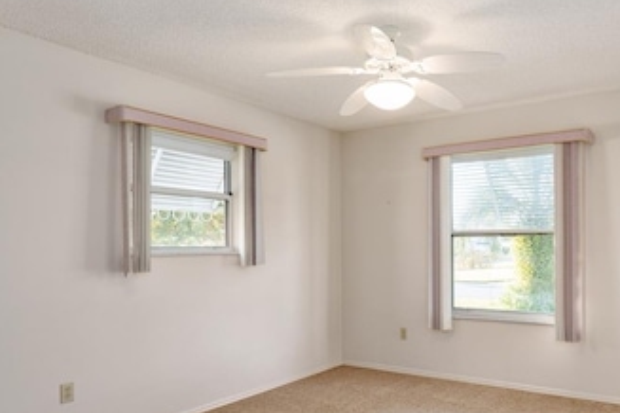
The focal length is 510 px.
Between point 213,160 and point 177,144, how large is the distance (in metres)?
0.34

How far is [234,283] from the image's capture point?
4.27m

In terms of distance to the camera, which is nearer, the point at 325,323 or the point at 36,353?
the point at 36,353

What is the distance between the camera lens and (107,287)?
3583 mm

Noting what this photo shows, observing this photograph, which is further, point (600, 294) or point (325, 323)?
point (325, 323)

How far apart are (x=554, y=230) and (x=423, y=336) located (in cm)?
160

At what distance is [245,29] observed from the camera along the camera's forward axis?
9.94 ft

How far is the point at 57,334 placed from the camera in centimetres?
335

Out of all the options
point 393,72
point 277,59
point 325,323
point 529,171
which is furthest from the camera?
point 325,323

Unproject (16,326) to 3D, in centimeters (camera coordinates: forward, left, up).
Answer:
(320, 156, -69)

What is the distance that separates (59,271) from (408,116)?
2941 millimetres

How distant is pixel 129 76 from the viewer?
3.81m

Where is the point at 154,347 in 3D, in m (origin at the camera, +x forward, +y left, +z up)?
(3.76, 1.02, -0.99)

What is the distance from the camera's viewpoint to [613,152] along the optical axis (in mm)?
3554

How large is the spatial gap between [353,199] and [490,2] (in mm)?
2948

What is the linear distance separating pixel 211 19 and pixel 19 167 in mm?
1367

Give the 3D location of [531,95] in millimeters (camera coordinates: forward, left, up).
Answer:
(3857, -1785, 894)

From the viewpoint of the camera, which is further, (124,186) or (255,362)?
(255,362)

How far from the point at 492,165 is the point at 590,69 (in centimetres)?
127

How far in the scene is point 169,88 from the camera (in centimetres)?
401

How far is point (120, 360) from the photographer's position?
11.8 feet

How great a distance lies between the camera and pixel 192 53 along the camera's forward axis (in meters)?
3.49

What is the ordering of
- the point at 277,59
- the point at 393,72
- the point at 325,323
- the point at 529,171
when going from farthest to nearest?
the point at 325,323
the point at 529,171
the point at 277,59
the point at 393,72
